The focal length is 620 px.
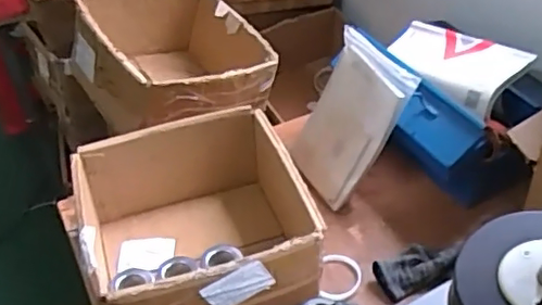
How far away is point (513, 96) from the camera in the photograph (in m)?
1.036

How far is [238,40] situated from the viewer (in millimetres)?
1322

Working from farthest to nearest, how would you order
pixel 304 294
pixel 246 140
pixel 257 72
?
1. pixel 257 72
2. pixel 246 140
3. pixel 304 294

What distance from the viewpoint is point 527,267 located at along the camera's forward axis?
18.02 inches

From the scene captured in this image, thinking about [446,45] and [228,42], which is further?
[228,42]

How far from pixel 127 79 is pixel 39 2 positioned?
414 mm

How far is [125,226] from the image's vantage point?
3.514 feet

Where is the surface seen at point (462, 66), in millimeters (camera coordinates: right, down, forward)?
(327, -146, 1071)

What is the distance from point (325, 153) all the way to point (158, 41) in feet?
1.753

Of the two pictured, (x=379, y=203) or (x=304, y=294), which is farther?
(x=379, y=203)

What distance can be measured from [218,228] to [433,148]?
1.258ft

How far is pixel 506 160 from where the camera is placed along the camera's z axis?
1035 millimetres

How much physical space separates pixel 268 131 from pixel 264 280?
278mm

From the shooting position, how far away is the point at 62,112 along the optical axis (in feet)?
4.919

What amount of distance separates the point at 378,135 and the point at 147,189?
406 mm

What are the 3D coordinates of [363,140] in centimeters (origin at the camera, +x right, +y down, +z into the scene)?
(15.9, -2.0, 107.5)

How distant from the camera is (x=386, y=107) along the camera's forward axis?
1.038m

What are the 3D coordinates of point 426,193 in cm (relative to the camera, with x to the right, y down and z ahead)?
(27.9, 7.4, 111.8)

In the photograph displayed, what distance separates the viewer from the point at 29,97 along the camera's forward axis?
79.42 inches

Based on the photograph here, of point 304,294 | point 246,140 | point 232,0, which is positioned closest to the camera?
point 304,294

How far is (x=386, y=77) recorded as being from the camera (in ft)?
3.354

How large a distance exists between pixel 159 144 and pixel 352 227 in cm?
35.9

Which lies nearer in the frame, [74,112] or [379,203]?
[379,203]
